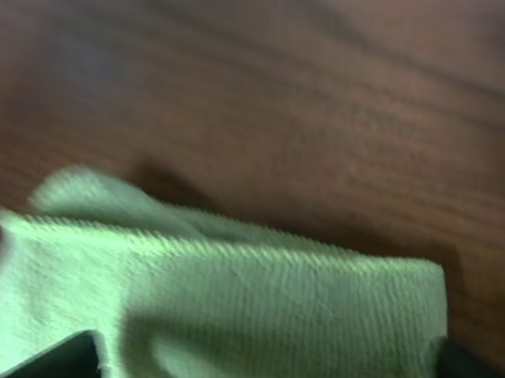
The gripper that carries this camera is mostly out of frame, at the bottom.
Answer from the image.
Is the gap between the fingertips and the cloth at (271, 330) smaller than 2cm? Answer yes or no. yes
